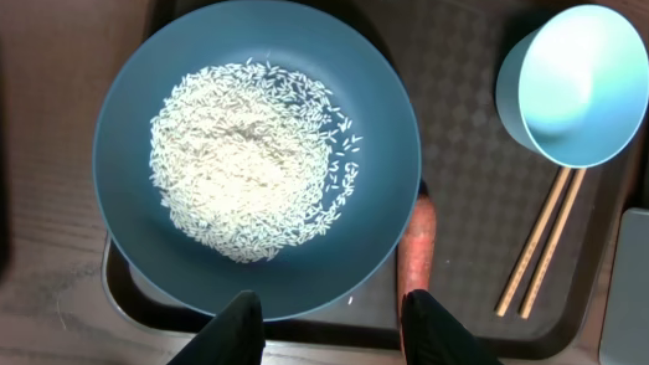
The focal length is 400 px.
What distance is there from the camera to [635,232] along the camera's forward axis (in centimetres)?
36.6

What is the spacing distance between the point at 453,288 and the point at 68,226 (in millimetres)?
301

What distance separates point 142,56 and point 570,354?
454 millimetres

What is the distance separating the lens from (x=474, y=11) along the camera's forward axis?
31.2 centimetres

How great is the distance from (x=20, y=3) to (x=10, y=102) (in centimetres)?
6.3

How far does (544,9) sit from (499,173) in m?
0.141

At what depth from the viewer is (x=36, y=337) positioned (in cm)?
28.7

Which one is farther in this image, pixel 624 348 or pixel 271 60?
pixel 624 348

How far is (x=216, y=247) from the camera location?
301 mm

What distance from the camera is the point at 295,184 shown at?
0.304 metres

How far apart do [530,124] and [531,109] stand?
0.49 inches

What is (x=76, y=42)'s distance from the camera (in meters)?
0.261

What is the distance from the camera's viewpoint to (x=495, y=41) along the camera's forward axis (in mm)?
320

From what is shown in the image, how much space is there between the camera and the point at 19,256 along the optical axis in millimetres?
276

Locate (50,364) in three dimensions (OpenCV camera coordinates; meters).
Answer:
(-0.195, 0.129, 0.292)

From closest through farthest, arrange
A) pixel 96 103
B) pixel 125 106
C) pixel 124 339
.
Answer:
pixel 125 106 < pixel 96 103 < pixel 124 339

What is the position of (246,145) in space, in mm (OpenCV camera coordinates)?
(-56, -26, 289)

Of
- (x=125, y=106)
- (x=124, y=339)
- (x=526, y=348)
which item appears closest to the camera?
(x=125, y=106)

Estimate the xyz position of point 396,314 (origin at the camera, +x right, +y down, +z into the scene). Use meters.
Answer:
(0.061, 0.111, 0.342)

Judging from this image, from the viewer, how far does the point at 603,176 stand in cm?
36.2

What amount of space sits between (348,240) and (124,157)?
16.4cm

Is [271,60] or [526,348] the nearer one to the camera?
[271,60]

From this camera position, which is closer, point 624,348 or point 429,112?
point 429,112
